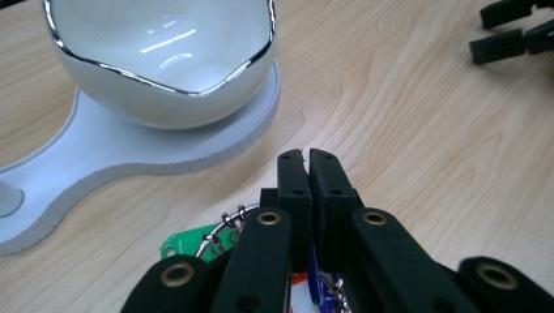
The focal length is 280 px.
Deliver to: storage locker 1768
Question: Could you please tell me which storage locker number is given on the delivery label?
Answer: The label gives storage locker 1768.

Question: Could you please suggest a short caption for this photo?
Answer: Gripper over keyrings beside a white bowl

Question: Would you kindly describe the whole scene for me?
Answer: A black gripper reaches over a light wood-grain surface, with metal rings and green, blue and red items beneath its jaws. To the upper left, a shiny white bowl with a wavy silver rim sits on a pale, flat piece with a ridged edge. Part of another black object shows at the upper right.

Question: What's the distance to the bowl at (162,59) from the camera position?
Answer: 23.2 centimeters

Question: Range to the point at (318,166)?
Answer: 9.7 centimeters

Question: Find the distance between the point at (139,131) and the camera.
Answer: 21.2 centimeters

